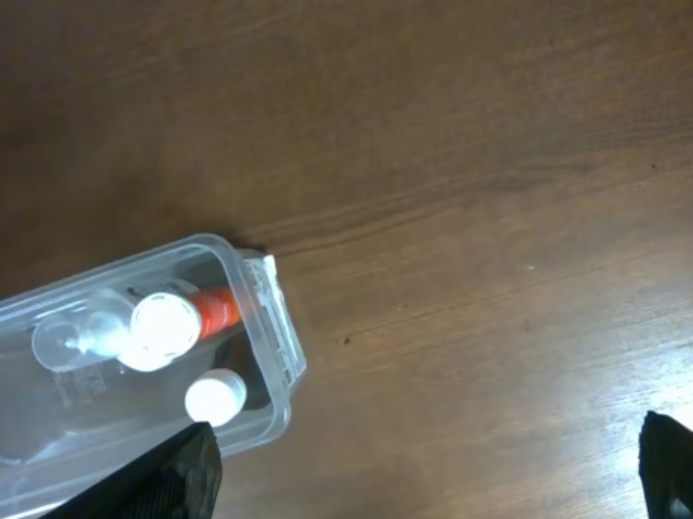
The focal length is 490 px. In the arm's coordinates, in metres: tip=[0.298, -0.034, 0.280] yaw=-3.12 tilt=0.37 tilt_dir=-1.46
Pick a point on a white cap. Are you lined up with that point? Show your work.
White cap: pixel (218, 391)
Going straight down, the gripper lands at: (424, 292)
Gap right in the picture ~ -0.119 m
Gap up in the picture ~ -0.047 m
Picture right, in the arm's axes = (cos(yaw), sin(yaw)) = (cos(-3.12), sin(-3.12)) = (-1.000, -0.022)
Picture up, in the arm's axes = (-sin(yaw), cos(yaw)) = (0.022, -1.000)
Move = gap right * picture right + gap up * picture up = -0.119 * (-1.000, -0.022) + (-0.047) * (0.022, -1.000) = (0.118, 0.050) m
Target = tip + move = (0.298, -0.034) + (0.118, 0.050) = (0.416, 0.016) m
Length of the move = sqrt(0.118**2 + 0.050**2) = 0.128 m
Lined up (within 0.02 m)? 0.128 >= 0.02, so no
